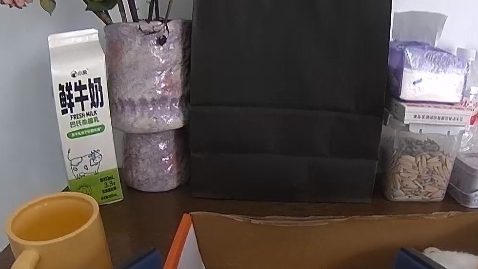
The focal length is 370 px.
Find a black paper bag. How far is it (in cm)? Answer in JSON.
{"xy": [288, 78], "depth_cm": 45.0}
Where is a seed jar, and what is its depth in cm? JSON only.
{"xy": [417, 167], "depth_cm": 47.9}
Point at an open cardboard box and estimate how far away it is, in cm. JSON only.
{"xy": [329, 240], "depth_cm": 32.7}
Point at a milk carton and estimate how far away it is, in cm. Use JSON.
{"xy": [84, 113], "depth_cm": 40.3}
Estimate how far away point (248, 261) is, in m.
0.333
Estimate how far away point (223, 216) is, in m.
0.314
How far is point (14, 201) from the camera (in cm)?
63.2
